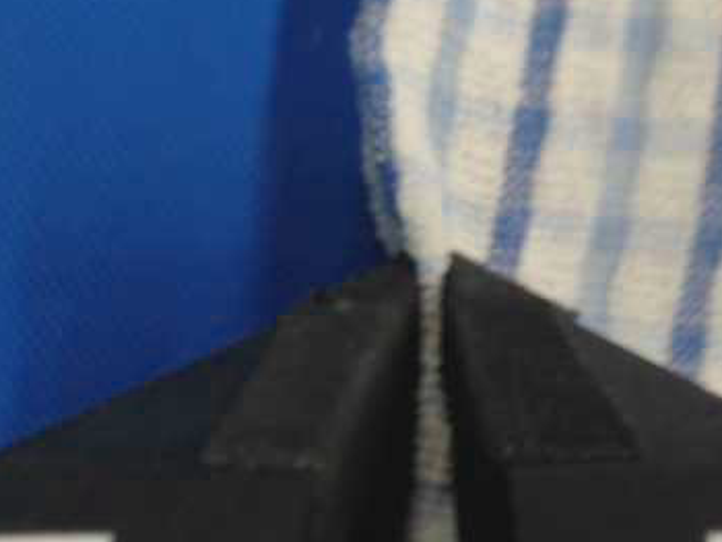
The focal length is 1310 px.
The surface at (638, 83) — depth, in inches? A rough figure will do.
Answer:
7 in.
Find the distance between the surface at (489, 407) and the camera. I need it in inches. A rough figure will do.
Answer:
4 in.
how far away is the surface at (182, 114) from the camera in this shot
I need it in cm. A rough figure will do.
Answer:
17 cm.
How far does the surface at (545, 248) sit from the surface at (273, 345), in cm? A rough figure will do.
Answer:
6 cm.
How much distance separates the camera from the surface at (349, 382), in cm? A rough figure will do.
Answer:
11 cm.
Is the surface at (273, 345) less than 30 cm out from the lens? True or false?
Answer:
True.
